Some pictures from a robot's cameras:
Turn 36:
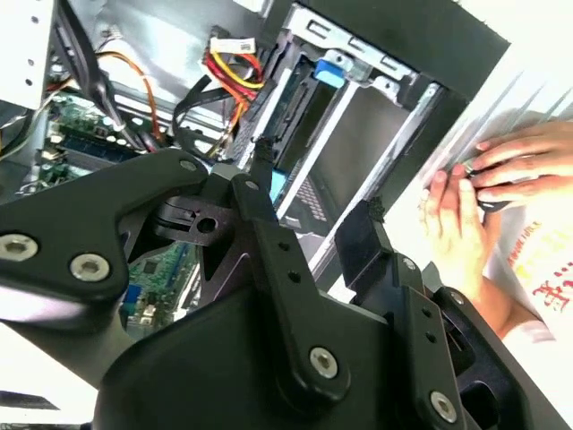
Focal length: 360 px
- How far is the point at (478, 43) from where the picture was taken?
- About 19.0 centimeters
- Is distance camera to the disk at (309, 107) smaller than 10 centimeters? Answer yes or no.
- No
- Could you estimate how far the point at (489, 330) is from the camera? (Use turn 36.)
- About 10.4 centimeters
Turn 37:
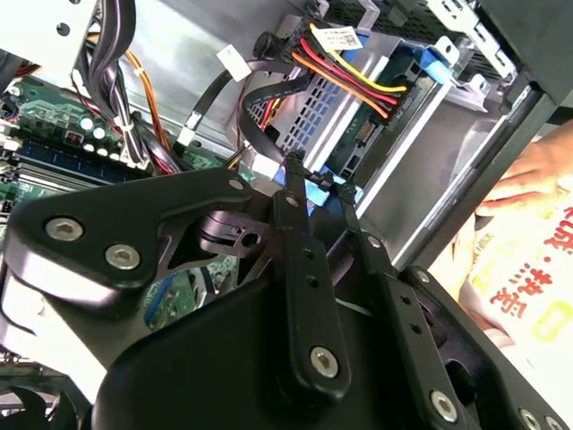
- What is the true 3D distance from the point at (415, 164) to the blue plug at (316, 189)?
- About 13.8 centimeters
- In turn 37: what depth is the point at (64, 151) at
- About 24.6 centimeters
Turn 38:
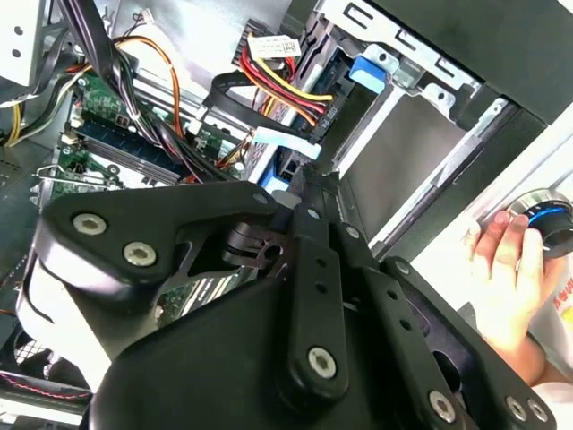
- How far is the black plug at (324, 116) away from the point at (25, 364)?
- About 34.3 centimeters
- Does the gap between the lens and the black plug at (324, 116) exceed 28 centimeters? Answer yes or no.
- No
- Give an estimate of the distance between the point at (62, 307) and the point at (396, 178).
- About 22.7 centimeters
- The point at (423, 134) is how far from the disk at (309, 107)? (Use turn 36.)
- About 7.2 centimeters
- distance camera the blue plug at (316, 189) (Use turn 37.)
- About 14.9 centimeters
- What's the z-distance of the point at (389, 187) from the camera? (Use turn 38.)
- About 25.7 centimeters
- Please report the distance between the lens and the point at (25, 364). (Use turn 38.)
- About 31.6 centimeters
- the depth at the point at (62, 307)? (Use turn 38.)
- About 6.8 centimeters
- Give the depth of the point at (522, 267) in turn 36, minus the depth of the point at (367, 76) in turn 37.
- 42.9 centimeters
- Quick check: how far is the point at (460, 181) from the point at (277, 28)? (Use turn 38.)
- About 19.8 centimeters
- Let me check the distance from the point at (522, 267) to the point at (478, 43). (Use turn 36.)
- About 54.5 centimeters
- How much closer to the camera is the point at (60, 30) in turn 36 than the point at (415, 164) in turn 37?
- 6.0 centimeters
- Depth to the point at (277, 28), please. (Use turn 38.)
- About 28.9 centimeters
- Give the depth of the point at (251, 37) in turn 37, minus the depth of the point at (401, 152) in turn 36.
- 5.2 centimeters
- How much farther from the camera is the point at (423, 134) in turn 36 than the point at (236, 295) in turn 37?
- 13.8 centimeters
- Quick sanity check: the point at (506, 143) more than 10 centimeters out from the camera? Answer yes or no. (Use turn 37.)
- Yes
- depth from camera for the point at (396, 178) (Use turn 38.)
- About 25.4 centimeters
